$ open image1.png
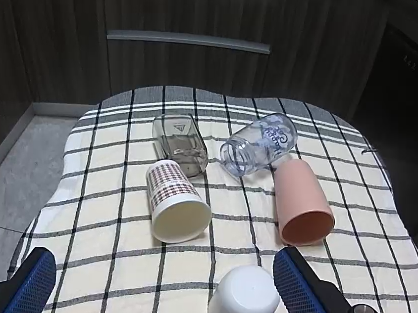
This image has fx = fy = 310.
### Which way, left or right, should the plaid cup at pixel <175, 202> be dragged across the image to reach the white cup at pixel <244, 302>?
Right.

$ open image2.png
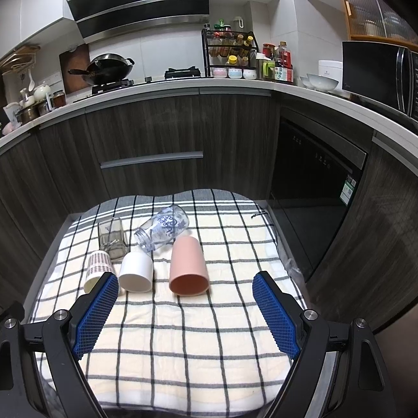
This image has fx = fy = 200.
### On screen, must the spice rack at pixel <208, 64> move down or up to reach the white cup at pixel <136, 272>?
Down.

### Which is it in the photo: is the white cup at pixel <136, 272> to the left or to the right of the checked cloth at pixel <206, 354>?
Left.

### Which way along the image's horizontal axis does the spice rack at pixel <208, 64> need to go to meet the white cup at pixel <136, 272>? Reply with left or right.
Left.

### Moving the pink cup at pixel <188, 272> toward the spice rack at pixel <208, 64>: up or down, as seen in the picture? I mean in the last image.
Up.

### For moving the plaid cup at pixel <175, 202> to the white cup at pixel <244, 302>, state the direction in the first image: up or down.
Down.

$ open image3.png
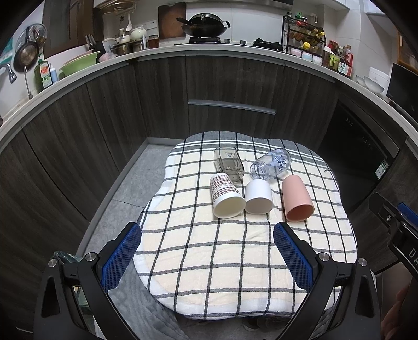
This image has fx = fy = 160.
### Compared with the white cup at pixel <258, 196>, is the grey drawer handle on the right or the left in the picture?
Left.

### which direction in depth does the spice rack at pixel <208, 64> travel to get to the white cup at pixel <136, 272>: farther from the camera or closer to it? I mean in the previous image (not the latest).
Closer.

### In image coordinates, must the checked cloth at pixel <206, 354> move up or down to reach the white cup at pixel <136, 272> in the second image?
Up.

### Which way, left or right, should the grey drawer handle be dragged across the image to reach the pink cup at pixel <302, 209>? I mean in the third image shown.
Right.

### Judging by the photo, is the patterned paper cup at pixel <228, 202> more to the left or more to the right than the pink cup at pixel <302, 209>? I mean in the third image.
Left.

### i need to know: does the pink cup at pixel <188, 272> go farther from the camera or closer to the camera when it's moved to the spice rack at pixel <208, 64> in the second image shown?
Farther.

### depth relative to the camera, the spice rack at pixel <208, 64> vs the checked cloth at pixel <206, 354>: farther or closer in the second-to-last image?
Farther.

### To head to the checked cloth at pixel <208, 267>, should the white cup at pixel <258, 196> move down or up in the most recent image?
Down.

